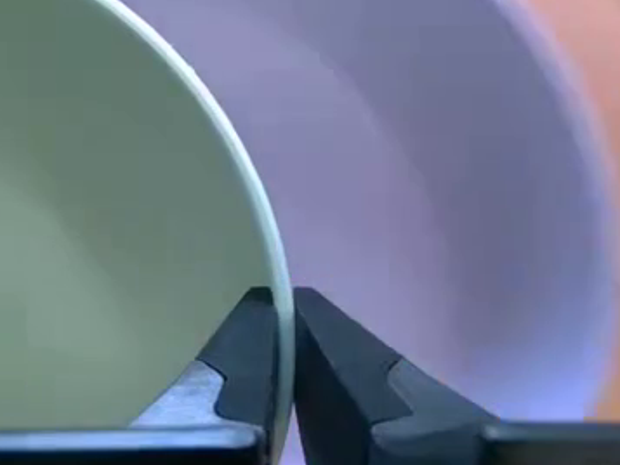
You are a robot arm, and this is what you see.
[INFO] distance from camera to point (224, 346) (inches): 3.1
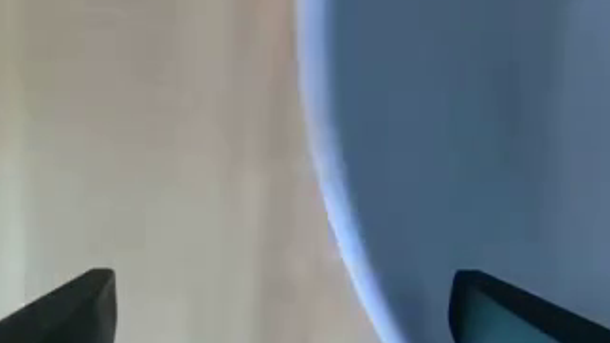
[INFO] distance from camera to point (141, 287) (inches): 6.1
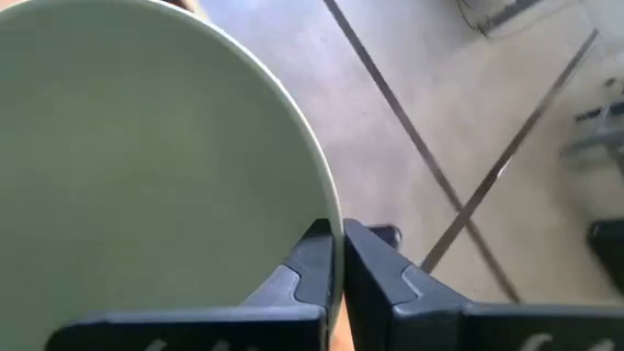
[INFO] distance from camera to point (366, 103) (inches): 76.4
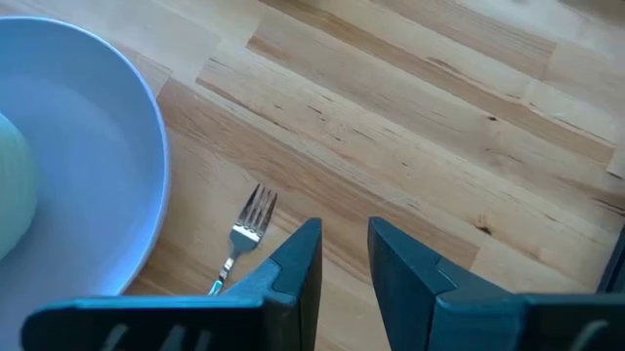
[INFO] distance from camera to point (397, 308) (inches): 3.1
